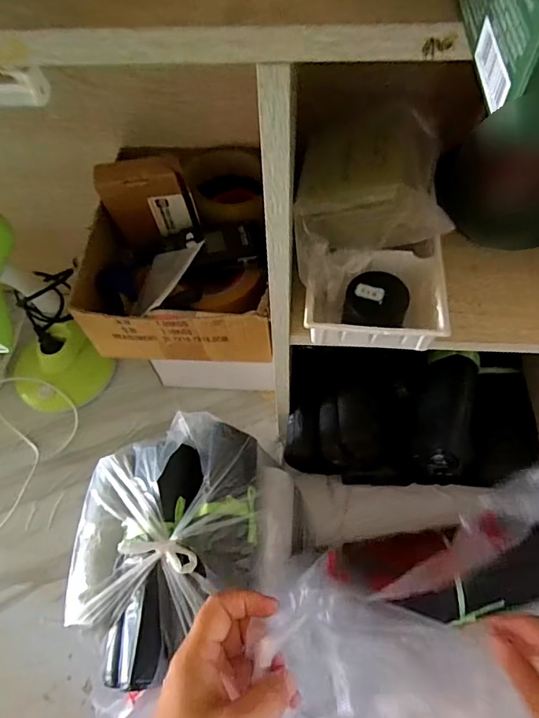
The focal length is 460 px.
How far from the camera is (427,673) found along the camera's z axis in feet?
1.51

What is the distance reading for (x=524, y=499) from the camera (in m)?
0.39

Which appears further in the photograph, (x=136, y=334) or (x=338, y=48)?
(x=136, y=334)

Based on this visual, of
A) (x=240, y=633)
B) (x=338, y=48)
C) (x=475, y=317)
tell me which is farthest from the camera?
(x=475, y=317)

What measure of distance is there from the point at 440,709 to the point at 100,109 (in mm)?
704

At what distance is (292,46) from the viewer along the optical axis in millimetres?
205

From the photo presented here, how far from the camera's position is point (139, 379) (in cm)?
66.3

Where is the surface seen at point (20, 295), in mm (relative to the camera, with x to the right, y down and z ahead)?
(-312, -79, 579)

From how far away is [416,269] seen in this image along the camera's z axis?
40.2 centimetres

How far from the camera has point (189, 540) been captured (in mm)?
411

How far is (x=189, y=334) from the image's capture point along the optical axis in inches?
16.84

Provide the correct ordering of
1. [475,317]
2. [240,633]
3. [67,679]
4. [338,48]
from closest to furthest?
1. [338,48]
2. [240,633]
3. [475,317]
4. [67,679]

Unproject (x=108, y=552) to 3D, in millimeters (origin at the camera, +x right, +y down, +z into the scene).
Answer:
(-148, 178, 425)

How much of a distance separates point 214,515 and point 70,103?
1.481ft

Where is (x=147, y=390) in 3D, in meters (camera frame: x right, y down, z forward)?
(-0.175, 0.044, 0.661)

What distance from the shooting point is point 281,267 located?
325 millimetres

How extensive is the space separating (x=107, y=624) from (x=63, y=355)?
36.1 centimetres

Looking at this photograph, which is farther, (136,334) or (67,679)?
(67,679)

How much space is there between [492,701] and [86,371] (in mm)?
599

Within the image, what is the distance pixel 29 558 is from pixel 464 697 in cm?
49.4

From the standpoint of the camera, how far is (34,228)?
628 millimetres

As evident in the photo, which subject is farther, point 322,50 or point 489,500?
point 489,500

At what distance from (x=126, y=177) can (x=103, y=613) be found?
390mm
